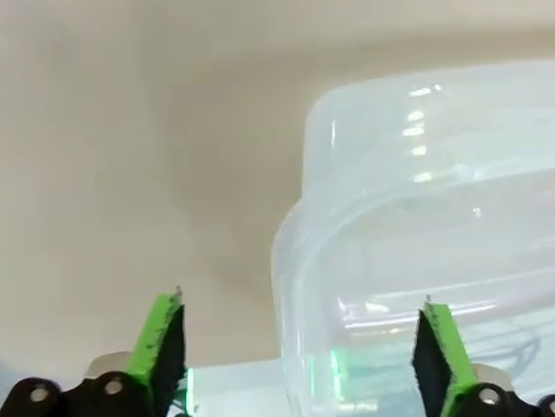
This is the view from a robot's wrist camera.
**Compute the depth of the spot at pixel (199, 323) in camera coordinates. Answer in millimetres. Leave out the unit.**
290

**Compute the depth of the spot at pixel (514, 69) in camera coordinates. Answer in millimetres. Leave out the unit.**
200

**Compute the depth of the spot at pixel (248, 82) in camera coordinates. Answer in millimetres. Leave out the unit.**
200

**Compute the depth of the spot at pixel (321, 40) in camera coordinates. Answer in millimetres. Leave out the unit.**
190

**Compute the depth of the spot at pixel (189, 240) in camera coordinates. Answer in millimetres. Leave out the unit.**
250

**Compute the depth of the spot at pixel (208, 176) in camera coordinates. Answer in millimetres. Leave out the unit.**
227

